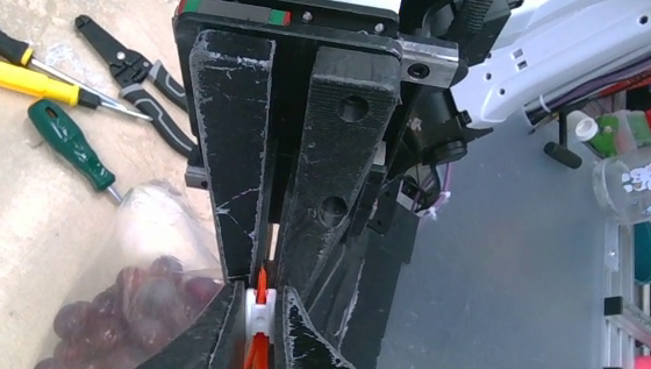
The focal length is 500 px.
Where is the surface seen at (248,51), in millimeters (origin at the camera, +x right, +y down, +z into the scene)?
(-19, -33, 125)

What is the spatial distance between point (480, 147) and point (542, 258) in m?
0.184

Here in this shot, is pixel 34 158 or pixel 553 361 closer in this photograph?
pixel 34 158

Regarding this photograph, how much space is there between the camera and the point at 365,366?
0.504 meters

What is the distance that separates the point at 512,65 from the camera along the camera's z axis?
44.3 centimetres

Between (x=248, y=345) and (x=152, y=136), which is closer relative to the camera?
(x=248, y=345)

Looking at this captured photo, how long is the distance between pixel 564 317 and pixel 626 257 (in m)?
0.226

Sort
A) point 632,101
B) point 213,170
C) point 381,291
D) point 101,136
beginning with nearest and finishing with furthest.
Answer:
point 213,170 → point 101,136 → point 381,291 → point 632,101

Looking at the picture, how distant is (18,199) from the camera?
0.372 m

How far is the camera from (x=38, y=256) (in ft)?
1.208

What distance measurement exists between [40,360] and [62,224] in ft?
0.346

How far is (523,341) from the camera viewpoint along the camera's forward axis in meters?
0.661

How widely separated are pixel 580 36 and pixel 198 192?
0.343 meters

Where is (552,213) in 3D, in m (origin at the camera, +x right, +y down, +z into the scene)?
(0.345, 0.046, 0.792)

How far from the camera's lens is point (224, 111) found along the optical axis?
5.28 inches

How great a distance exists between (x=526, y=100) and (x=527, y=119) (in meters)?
0.398

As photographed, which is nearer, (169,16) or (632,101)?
(169,16)

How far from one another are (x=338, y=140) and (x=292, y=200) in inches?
0.91

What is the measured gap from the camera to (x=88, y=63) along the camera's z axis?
0.442 metres

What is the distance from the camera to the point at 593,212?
864 millimetres

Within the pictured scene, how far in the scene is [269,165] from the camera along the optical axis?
0.480 feet

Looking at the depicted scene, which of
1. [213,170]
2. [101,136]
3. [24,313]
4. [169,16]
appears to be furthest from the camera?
[169,16]

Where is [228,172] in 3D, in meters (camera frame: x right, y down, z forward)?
(-0.028, -0.003, 0.143)
